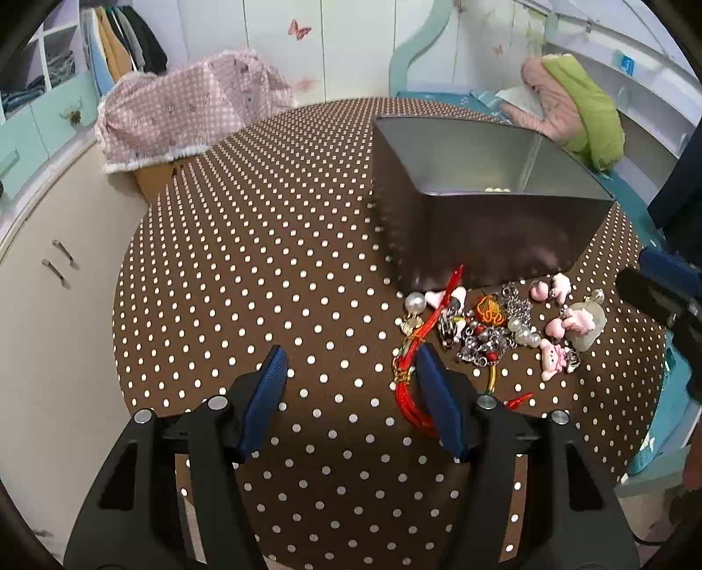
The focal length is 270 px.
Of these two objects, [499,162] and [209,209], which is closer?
[499,162]

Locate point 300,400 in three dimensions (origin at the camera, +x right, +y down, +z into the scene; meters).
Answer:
(-0.023, 0.054, 0.114)

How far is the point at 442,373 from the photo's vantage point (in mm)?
92

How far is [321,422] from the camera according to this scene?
4.25 inches

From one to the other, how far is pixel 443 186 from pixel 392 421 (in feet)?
0.572

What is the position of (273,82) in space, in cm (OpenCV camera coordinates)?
(-35.0, -90.3, 93.6)

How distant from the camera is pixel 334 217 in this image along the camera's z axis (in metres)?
0.188

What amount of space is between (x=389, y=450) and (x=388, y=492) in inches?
0.78

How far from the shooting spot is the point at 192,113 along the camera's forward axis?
24.27 inches

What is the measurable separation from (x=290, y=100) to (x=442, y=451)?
136.9 centimetres

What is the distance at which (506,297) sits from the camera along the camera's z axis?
141 mm

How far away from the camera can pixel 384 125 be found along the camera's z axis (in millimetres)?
150

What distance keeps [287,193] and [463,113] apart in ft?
1.089

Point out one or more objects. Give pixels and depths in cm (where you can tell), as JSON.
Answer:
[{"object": "dotted brown table", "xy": [263, 263], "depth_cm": 16.5}, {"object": "grey metal box", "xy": [492, 193], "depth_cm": 9.3}, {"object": "red cord bracelet", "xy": [403, 397]}]

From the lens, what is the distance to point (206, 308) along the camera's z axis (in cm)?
14.6

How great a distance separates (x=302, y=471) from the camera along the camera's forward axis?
0.094 meters

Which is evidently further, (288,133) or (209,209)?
(288,133)

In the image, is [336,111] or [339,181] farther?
[336,111]
